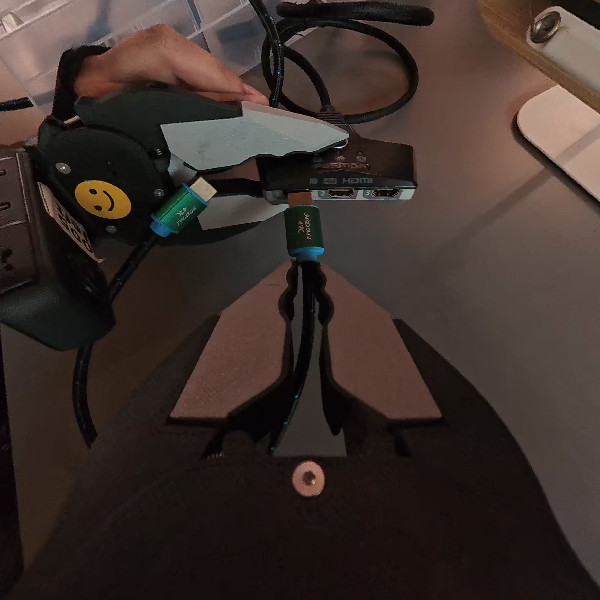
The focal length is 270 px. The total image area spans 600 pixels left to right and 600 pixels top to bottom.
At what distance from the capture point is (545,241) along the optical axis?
0.618 feet

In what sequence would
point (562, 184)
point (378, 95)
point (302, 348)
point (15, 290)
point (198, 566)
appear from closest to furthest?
1. point (198, 566)
2. point (15, 290)
3. point (302, 348)
4. point (562, 184)
5. point (378, 95)

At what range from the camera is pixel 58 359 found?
0.720ft

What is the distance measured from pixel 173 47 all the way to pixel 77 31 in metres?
0.126

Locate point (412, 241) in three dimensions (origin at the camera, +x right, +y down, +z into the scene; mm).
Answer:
(86, -45, 204)

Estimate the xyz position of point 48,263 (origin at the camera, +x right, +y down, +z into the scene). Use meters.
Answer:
(-0.091, -0.014, 0.101)

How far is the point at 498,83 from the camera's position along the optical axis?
0.758ft

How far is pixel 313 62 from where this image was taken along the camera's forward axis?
10.71 inches

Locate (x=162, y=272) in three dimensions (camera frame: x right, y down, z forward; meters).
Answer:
(-0.113, -0.024, 0.229)

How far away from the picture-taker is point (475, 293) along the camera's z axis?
7.34 inches

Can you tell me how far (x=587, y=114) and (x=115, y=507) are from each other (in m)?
0.356

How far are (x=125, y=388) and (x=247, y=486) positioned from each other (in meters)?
0.197

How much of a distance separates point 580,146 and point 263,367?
0.953 feet

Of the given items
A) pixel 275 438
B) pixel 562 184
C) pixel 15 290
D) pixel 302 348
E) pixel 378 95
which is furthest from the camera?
pixel 378 95

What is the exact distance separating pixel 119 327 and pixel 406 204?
0.808 ft

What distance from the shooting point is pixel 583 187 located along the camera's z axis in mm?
192

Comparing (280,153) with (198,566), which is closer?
(198,566)

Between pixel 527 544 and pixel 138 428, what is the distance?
0.075 meters

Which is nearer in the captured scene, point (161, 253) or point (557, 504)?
point (557, 504)

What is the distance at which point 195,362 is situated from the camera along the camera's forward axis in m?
0.079

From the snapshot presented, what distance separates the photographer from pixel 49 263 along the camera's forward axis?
10.1 cm

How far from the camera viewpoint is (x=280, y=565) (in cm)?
4.2

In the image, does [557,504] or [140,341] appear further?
[140,341]
